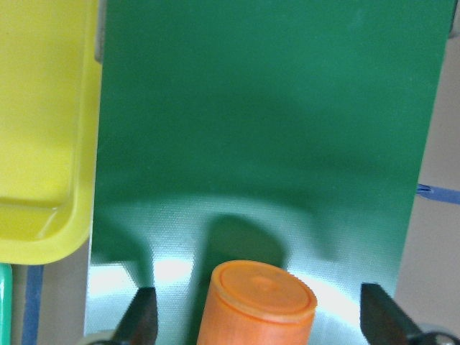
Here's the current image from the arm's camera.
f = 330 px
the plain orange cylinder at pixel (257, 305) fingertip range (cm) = 3.0
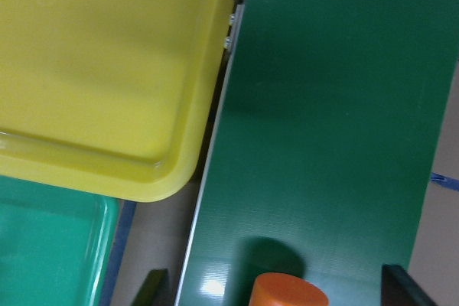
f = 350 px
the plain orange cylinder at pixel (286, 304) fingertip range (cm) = 5.1
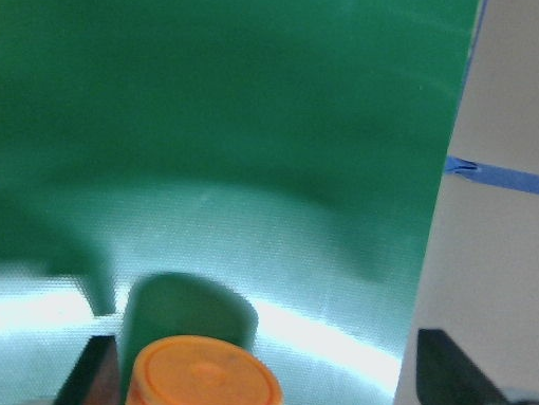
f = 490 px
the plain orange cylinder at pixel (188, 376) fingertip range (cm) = 2.8
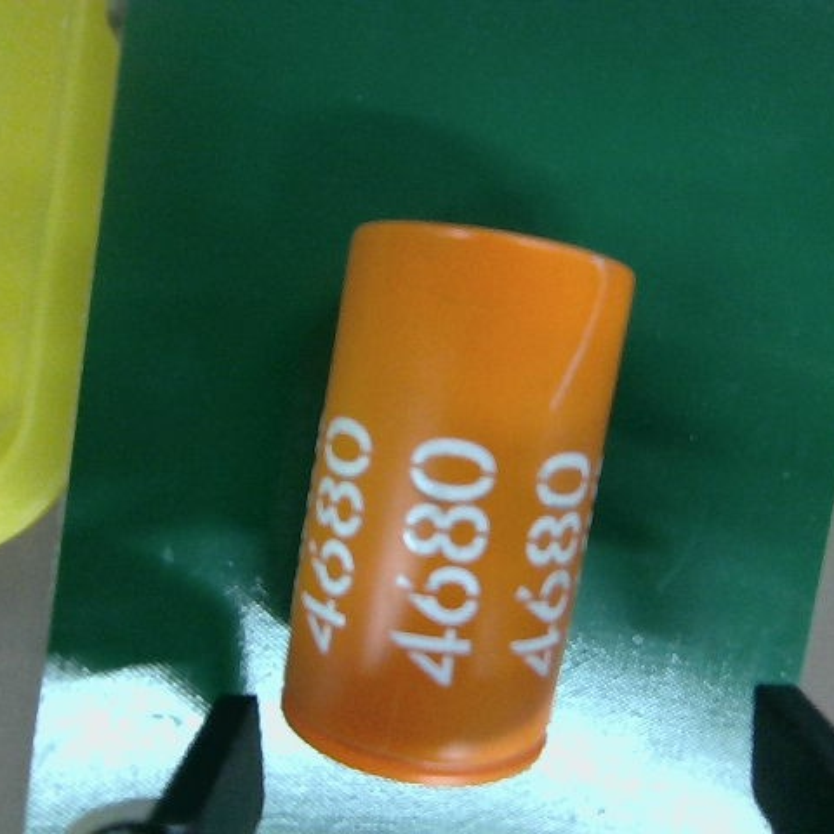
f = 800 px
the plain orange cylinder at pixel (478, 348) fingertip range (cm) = 8.2
